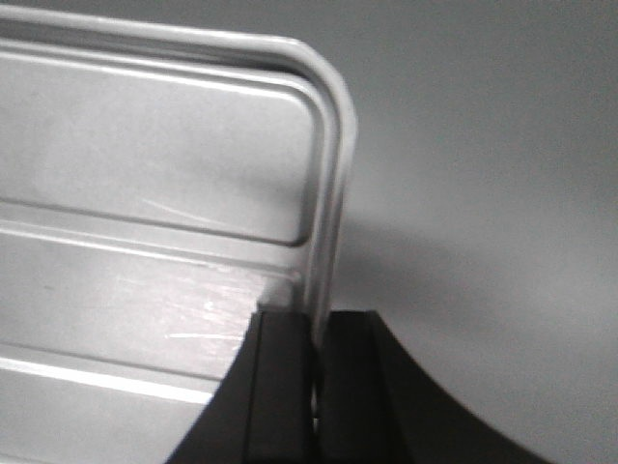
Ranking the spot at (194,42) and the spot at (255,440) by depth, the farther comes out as the spot at (194,42).
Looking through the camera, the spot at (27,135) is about 12.7 centimetres away.
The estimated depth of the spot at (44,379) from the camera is 13.7 centimetres.
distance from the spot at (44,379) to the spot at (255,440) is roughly 9.7 centimetres
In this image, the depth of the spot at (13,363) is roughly 13.8 centimetres.
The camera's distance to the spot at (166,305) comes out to 13.1 centimetres.
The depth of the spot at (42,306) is 13.5 centimetres.
